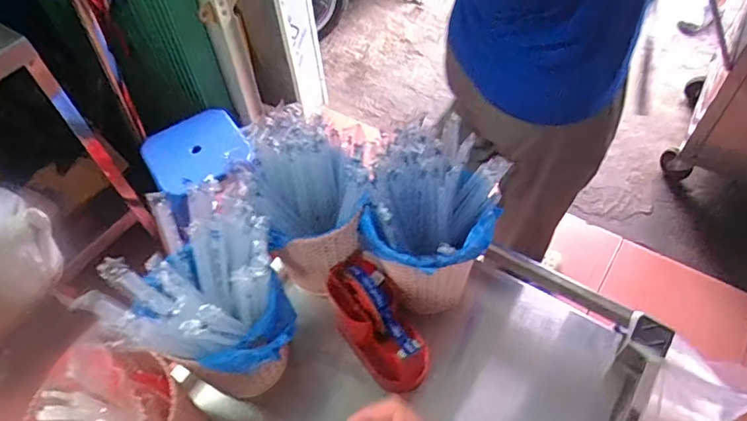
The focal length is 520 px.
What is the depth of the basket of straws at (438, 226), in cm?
59.0
